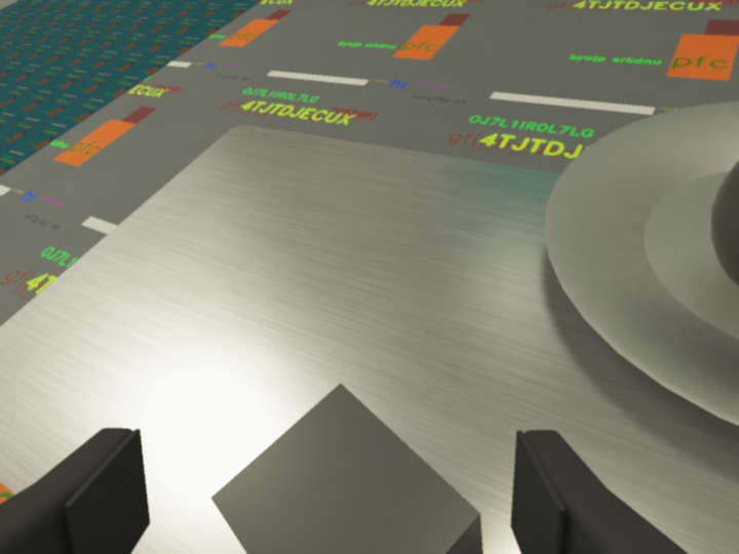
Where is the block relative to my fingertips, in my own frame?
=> right by 0.2 cm / down by 1.7 cm / forward by 1.9 cm
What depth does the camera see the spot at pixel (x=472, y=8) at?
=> 42.2 cm
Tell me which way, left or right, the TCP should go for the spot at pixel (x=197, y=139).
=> left
